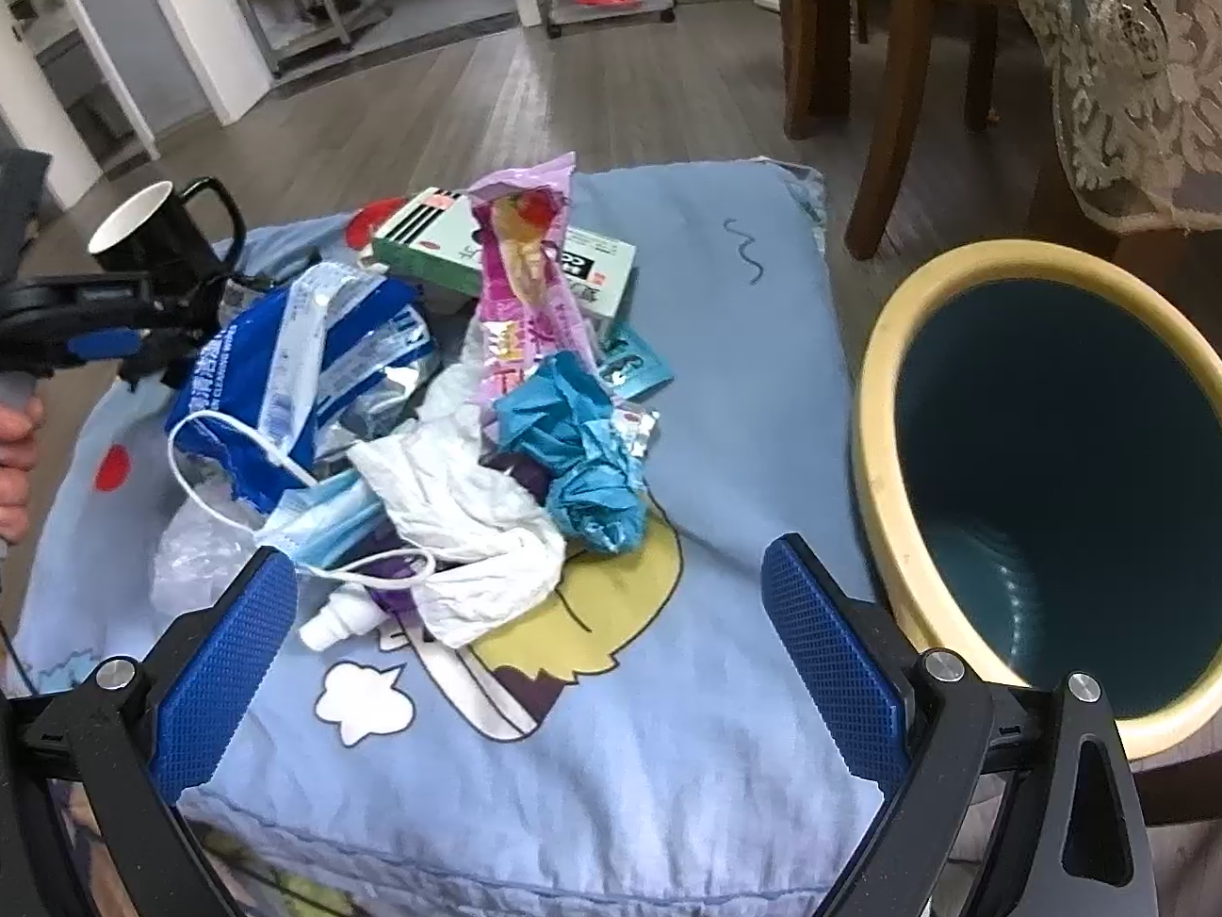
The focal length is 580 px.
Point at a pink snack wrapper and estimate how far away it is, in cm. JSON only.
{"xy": [520, 290], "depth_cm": 25.2}
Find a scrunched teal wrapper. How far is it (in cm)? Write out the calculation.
Pixel: (578, 450)
Endpoints: (521, 384), (643, 533)
Span in the image = sqrt((643 - 521)**2 + (533 - 384)**2) = 193 px
Actual span ~ 7.2 cm
Depth = focal length * actual span / span in the image = 580 * 7.2 / 193 = 21.6 cm
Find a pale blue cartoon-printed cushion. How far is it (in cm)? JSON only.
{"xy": [607, 668], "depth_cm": 19.3}
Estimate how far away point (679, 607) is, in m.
0.20
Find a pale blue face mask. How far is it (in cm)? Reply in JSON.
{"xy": [323, 517], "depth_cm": 20.7}
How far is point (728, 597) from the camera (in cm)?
19.7
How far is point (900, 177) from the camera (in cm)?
50.2
